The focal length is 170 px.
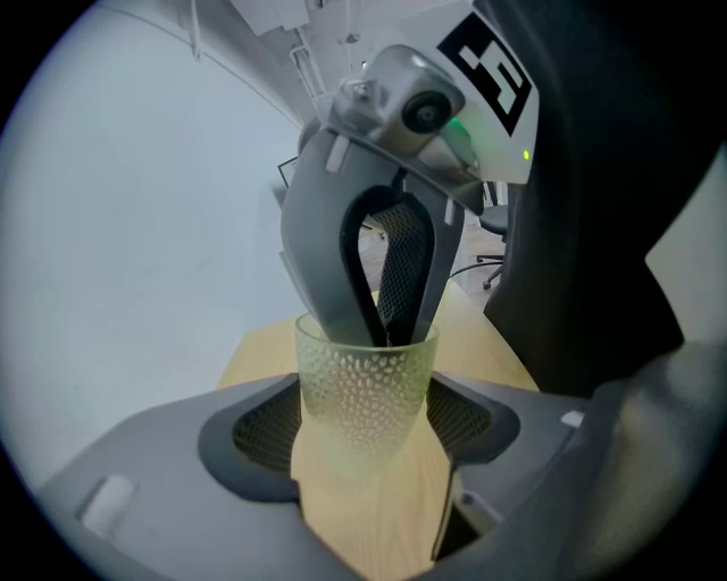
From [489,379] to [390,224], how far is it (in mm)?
240

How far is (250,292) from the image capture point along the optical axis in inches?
22.13

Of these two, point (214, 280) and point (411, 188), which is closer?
point (411, 188)

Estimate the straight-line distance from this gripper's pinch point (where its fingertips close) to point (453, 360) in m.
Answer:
0.185

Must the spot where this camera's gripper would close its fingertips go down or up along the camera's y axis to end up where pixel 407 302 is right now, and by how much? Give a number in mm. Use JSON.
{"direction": "up", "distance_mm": 46}

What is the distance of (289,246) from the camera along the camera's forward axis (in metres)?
0.070

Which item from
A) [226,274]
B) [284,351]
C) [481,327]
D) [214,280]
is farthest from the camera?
[226,274]

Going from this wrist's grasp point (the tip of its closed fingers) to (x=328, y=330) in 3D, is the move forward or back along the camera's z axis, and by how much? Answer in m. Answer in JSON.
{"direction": "back", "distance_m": 0.024}

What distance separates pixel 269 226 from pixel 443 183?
90.2 cm

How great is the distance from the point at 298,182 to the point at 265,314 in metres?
0.661

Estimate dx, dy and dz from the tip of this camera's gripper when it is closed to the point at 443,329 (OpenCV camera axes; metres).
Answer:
(0.134, 0.015, 0.169)

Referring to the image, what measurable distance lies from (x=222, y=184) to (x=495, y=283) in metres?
2.039

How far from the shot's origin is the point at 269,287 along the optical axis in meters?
0.681

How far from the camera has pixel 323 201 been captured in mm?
70

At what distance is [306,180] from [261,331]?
51.6 centimetres

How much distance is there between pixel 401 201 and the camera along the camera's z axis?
9.7cm

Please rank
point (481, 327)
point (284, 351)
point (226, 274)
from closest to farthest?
1. point (481, 327)
2. point (284, 351)
3. point (226, 274)

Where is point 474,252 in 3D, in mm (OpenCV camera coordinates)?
(1296, -444, 1753)

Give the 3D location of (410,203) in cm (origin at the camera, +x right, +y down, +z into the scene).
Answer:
(3.0, -5.4, 9.7)

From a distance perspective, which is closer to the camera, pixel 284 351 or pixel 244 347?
pixel 284 351

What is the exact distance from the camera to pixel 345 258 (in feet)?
0.267

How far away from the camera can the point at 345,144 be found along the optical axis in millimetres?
68

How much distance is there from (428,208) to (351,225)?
0.175 ft

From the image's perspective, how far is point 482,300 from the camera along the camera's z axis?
1.315 m

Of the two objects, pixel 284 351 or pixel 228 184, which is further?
pixel 228 184

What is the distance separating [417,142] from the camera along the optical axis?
0.073m

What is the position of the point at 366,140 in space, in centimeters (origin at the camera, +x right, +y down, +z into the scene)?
(0.2, -7.5, 6.9)
